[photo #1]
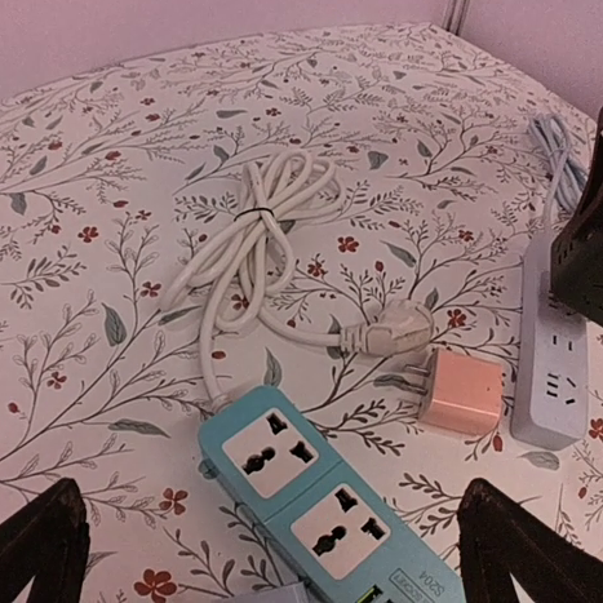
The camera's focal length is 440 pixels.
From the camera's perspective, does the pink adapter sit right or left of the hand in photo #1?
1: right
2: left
1
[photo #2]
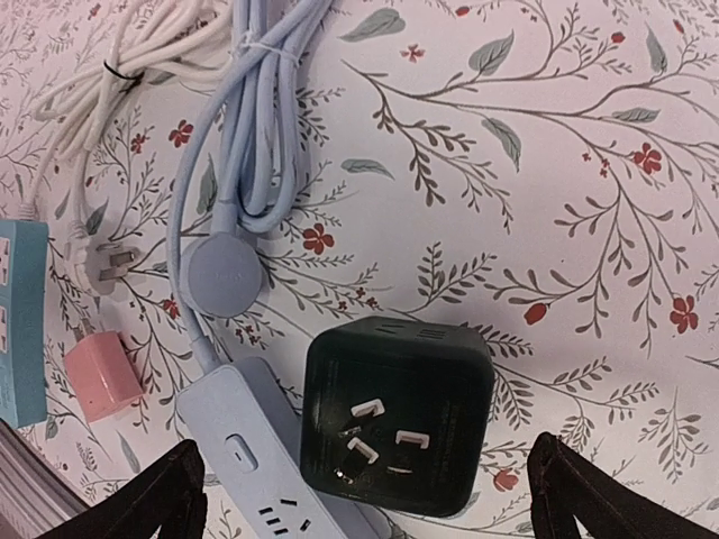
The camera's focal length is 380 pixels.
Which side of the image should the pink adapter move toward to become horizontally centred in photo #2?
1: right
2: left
1
